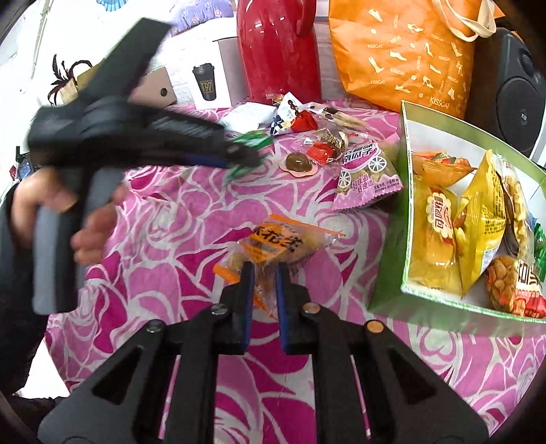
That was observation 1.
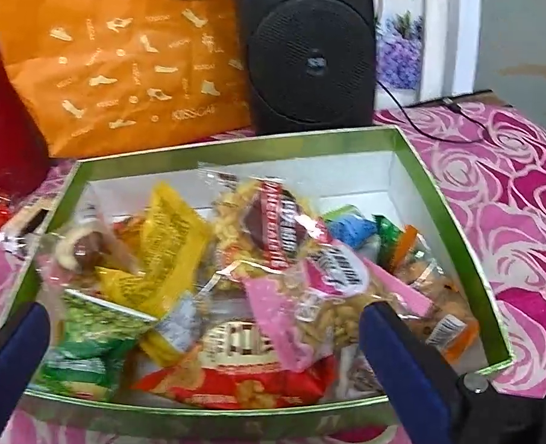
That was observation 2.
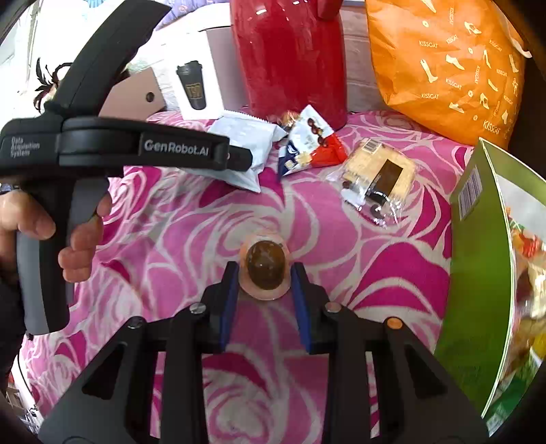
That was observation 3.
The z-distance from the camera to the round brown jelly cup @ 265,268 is twelve centimetres.
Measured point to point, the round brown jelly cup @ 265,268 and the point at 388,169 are thirteen centimetres apart.
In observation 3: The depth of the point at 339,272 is thirteen centimetres.
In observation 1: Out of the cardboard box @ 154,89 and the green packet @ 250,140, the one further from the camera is the cardboard box.
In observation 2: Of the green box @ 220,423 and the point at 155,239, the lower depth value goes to the green box @ 220,423.
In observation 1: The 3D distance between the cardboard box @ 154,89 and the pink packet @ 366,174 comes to fifty-seven centimetres.
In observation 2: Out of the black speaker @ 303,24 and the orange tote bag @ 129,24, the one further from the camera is the orange tote bag.
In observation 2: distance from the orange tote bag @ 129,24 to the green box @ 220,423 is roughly thirty-seven centimetres
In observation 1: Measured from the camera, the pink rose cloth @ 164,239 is twenty centimetres away.
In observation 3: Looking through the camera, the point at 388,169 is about fifteen centimetres away.
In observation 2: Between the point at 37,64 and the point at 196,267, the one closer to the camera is the point at 196,267.
